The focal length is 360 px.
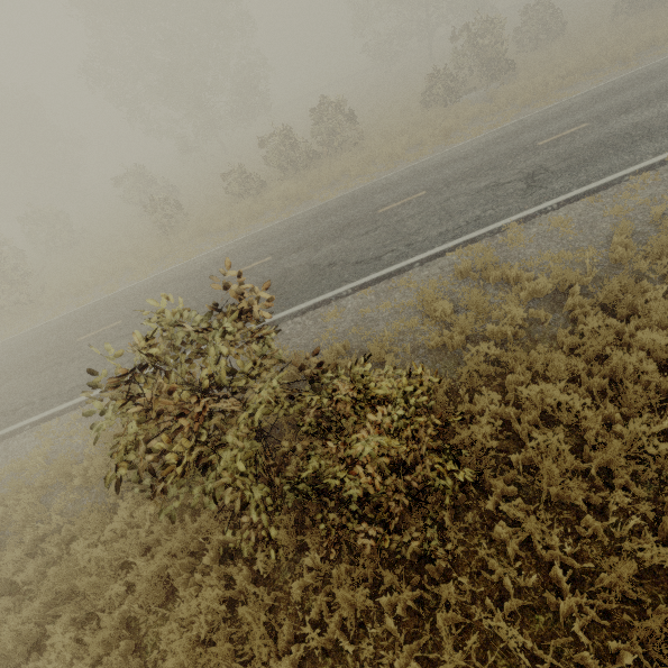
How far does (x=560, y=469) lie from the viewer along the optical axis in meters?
4.68

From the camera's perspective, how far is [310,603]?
4862 mm

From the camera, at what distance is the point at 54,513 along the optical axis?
7.54m

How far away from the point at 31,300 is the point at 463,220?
21.2 m

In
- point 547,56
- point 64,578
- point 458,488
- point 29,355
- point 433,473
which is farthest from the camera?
point 547,56

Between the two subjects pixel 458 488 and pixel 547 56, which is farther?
pixel 547 56

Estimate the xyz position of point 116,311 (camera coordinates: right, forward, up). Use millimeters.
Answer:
(-8342, 13938, 874)

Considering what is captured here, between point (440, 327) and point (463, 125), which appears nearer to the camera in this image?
point (440, 327)

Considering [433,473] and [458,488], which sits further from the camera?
[458,488]

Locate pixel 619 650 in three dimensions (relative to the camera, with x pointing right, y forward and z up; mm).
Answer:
(2878, 3597, -3188)

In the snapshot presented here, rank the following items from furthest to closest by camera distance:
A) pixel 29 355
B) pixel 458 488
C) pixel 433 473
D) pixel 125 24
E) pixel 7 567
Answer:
pixel 125 24, pixel 29 355, pixel 7 567, pixel 458 488, pixel 433 473

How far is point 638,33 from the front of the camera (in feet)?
60.3

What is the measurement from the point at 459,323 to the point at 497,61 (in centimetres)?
2095

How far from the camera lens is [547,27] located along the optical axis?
22828 millimetres

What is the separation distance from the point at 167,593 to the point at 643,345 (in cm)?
840

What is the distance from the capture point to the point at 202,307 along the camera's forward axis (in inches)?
459

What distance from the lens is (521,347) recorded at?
6650 millimetres

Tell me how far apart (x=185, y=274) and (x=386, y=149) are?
35.3ft

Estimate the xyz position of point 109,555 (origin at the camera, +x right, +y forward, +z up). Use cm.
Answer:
(-368, 600, -363)

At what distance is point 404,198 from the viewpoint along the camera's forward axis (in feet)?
41.2

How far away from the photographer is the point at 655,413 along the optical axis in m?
5.08

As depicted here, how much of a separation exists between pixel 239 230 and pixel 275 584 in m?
14.7
